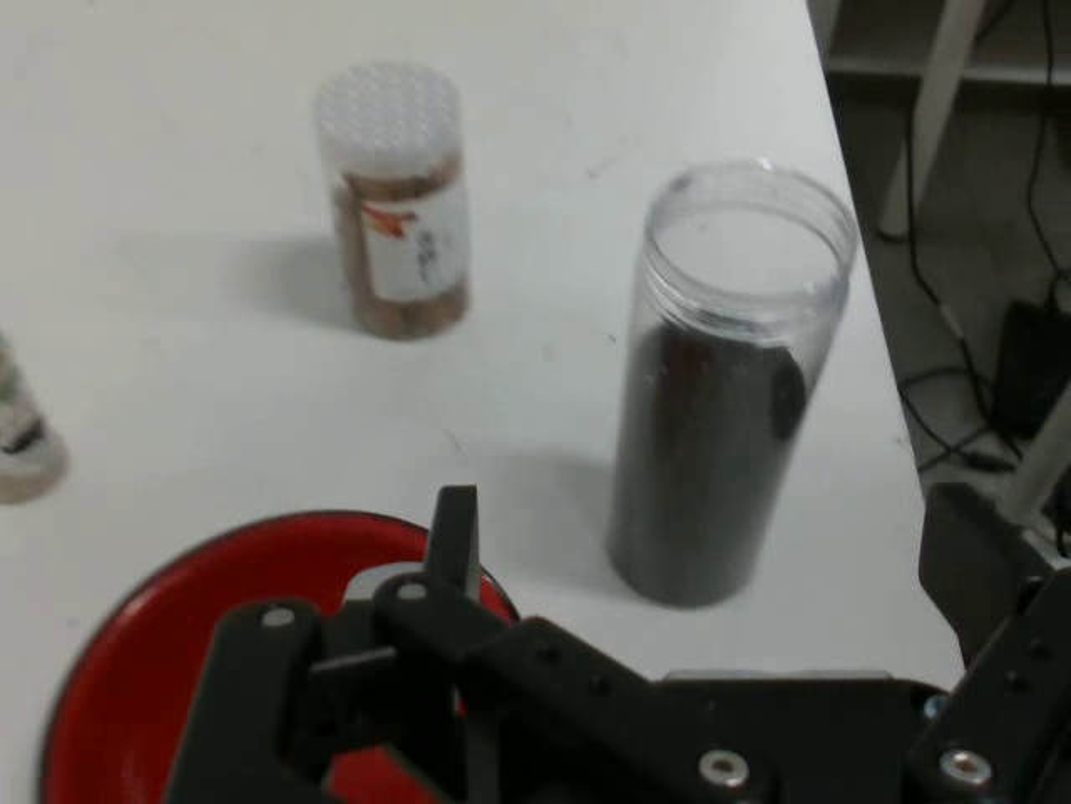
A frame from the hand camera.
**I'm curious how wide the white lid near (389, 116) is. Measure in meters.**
0.059m

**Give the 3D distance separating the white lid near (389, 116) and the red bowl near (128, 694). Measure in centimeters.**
24.6cm

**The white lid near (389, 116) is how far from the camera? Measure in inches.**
16.8in

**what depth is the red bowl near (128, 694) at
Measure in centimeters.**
34.5cm

